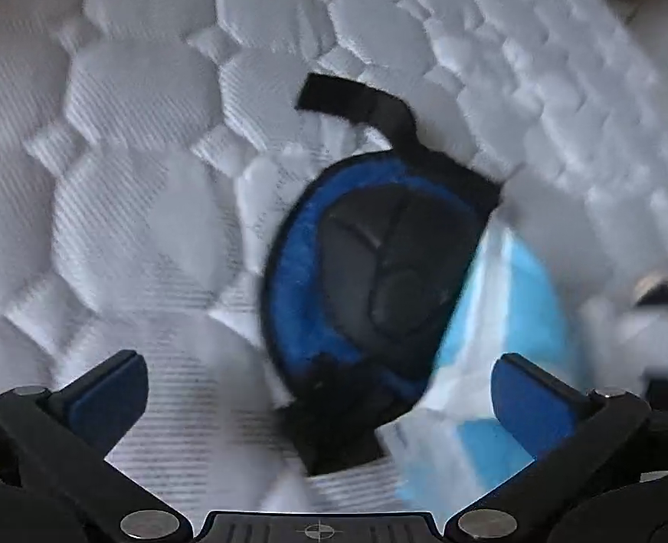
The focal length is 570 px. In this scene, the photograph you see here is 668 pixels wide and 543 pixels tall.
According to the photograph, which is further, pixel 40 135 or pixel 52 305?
pixel 40 135

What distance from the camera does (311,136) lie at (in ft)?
0.85

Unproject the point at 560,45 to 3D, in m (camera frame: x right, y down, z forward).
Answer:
(0.193, -0.186, 0.431)

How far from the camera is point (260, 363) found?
193 millimetres

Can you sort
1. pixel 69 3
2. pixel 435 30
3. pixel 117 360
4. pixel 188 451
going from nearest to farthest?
1. pixel 117 360
2. pixel 188 451
3. pixel 69 3
4. pixel 435 30

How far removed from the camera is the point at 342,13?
32.3 cm

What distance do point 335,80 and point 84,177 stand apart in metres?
0.12

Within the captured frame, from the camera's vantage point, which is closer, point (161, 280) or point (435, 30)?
point (161, 280)

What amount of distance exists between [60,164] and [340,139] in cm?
12.8

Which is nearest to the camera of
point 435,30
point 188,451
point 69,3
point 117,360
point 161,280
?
point 117,360

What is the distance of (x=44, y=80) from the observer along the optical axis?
0.712 ft

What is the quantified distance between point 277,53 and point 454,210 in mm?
127

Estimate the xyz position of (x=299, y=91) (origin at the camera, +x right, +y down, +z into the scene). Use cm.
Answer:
(-1.7, -8.8, 27.1)

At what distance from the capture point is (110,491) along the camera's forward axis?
7.1 cm

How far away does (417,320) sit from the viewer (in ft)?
0.64

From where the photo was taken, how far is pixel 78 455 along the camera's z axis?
78 millimetres

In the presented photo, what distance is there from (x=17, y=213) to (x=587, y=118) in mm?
366

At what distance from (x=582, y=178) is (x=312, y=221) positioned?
0.20 metres

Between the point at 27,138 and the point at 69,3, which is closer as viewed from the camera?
the point at 27,138

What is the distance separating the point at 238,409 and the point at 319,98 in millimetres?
148

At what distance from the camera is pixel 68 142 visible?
0.679 ft

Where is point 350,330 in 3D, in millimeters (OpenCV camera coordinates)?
(6, 20, 195)

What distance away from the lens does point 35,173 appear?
195mm
